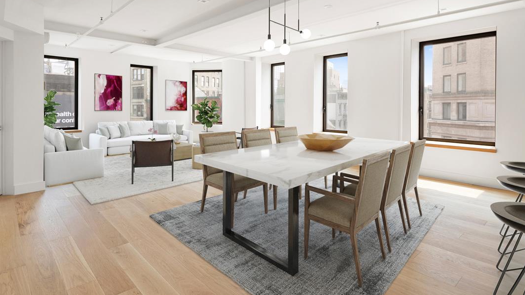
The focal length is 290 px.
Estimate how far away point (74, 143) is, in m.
4.820
